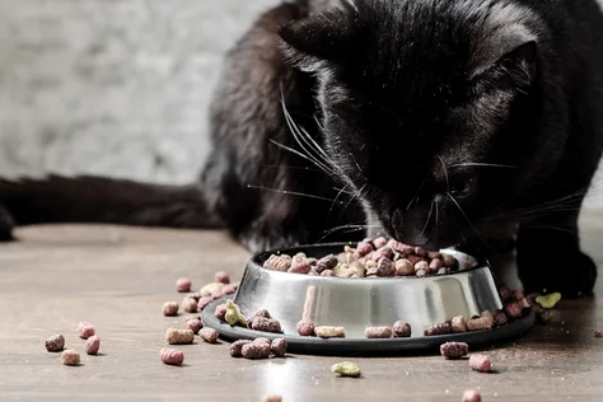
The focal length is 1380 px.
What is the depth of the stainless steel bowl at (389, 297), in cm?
58.5
